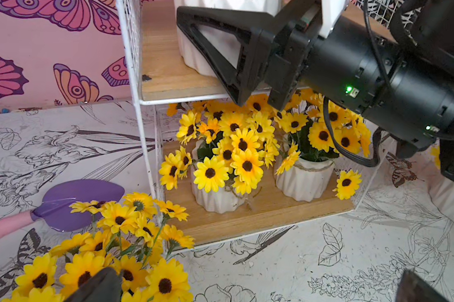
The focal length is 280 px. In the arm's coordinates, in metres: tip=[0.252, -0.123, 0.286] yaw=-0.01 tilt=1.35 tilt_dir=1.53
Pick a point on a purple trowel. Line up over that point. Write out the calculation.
Purple trowel: at (25, 215)
Spot straight below the gripper: below the image
Offset right in the image ≈ -0.283 m
Offset up in the image ≈ 0.175 m
Image right, in the arm's axes = (cos(yaw), sin(yaw)) = (cos(-0.01), sin(-0.01)) = (1.000, -0.010)
Image up, in the arm's axes = (-sin(yaw), cos(yaw)) = (0.010, 1.000)
Move = offset right · image right + offset up · image up = -0.283 · (1.000, -0.010) + 0.175 · (0.010, 1.000) = (-0.281, 0.178) m
Goal = tip + move = (0.252, -0.123) + (-0.281, 0.178) = (-0.029, 0.055) m
Distance to move = √((-0.281)² + 0.178²) = 0.333 m
Lined up before the move (within 0.02 m)? 0.333 ≥ 0.02, so no
